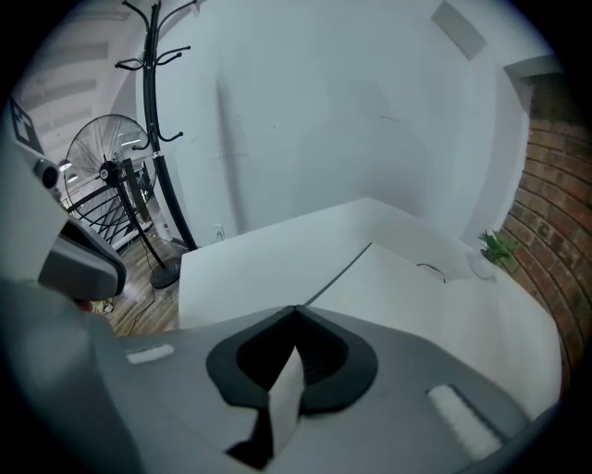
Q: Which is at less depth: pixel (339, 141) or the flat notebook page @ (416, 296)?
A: The flat notebook page @ (416, 296)
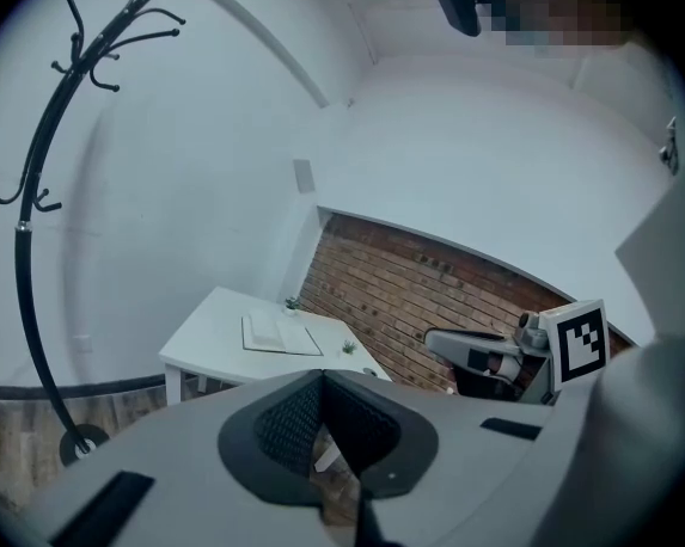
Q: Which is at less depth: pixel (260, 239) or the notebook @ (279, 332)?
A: The notebook @ (279, 332)
